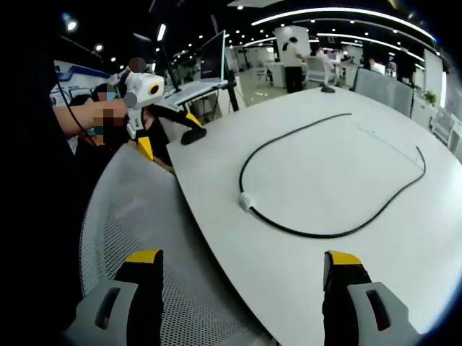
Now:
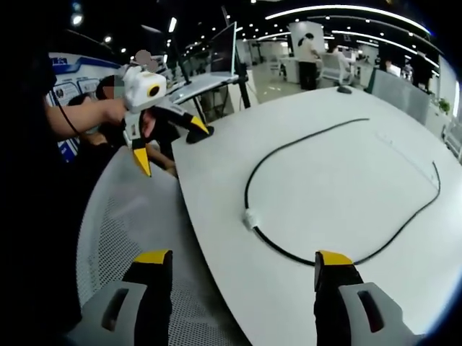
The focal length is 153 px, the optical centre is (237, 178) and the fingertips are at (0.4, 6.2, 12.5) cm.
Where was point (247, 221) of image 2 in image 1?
[243, 202]
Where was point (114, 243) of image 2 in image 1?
[119, 240]
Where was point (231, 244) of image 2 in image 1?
[229, 224]
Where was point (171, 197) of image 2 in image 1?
[170, 193]
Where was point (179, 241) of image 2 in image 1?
[182, 234]
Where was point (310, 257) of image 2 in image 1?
[304, 230]
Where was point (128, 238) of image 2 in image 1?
[132, 236]
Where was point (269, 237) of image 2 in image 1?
[264, 215]
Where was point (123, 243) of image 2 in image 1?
[128, 241]
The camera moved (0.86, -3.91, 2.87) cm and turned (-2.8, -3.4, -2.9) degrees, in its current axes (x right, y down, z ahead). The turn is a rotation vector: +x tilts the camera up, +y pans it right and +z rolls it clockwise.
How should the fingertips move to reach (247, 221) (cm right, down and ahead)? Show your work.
Same point in image 1: (243, 202)
Lens distortion: small
Corrected for the turn = (243, 202) rotated by (2.8, 3.4, 2.9) degrees = (251, 195)
Shift in y = 195 - 221 = -26 px
Pixels from centre = 195 - 178 = 17 px
Depth = (focal length × move down - pixels from centre × move ahead) / shift = (153 × (-3.91) - 17 × 2.87) / (-26) = (-598.23 - 48.79) / (-26) = -647.02 / (-26) = 24.9 cm
Right of the camera = (x - centre x) × depth / focal length = (247 - 237) × 24.9 / 153 = 1.6 cm
Down from the camera = (y - centre y) × depth / focal length = (221 - 178) × 24.9 / 153 = 7.0 cm
Offset = (right, down, depth) - fingertips = (1.6, 7.0, 24.9) - (0.4, 6.2, 12.5) = (1.2, 0.8, 12.4) cm
Would the fingertips close on that exact spot? no
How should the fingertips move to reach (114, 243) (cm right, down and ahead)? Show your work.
Same point in image 1: (119, 240)
Lens distortion: too large to triangulate
Estimated depth ≈ 14.8 cm
Right of the camera ≈ -17.4 cm
Down from the camera ≈ 9.1 cm
Offset = (right, down, depth) - fingertips = (-17.4, 9.1, 14.8) - (0.4, 6.2, 12.5) = (-17.8, 2.9, 2.3) cm
Would the fingertips close on that exact spot? no
